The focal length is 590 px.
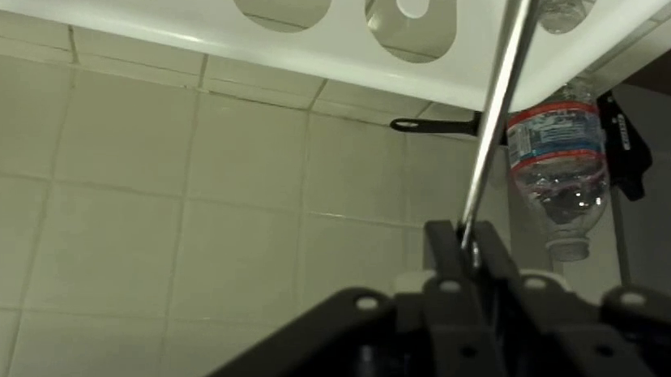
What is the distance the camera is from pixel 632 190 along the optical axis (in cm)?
62.9

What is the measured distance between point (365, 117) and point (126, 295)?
307 millimetres

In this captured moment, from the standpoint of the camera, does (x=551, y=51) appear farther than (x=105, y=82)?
No

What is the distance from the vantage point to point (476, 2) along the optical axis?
0.38 metres

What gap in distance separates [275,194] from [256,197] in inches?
0.79

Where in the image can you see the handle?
(514, 52)

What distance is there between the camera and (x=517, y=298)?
123mm

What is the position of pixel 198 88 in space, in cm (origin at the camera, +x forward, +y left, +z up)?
(61.2, 14.0, 10.2)

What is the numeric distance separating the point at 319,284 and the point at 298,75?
0.21 m

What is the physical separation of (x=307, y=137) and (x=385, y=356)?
0.53 meters

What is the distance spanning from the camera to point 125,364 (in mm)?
514

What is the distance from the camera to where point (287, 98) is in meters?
0.63

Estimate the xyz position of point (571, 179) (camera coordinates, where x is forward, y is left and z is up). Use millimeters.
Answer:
(398, -160, 6)

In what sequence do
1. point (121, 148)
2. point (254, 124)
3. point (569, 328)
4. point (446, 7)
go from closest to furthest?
point (569, 328) < point (446, 7) < point (121, 148) < point (254, 124)

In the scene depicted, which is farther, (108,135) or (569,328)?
(108,135)

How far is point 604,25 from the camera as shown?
0.970 feet

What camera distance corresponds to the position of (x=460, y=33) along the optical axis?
37.3cm

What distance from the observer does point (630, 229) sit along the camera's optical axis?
7.392 feet
